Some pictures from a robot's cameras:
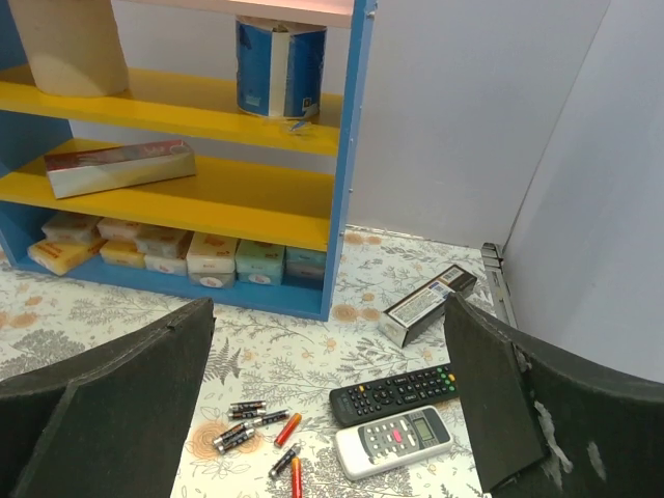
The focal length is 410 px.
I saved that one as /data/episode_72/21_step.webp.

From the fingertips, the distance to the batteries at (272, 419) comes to 14.8 in.
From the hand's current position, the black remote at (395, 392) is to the right.
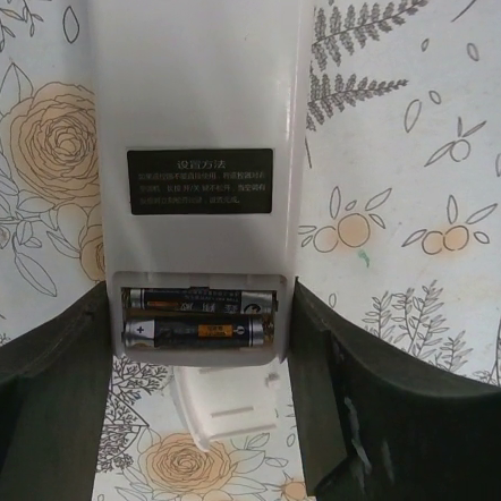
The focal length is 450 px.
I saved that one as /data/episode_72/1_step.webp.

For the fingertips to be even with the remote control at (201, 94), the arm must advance 0.5 in.
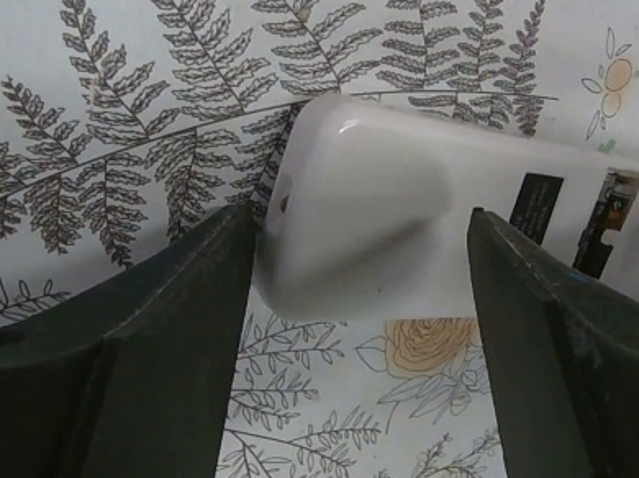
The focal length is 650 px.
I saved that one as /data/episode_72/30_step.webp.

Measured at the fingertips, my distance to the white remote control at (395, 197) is 0.4 in.
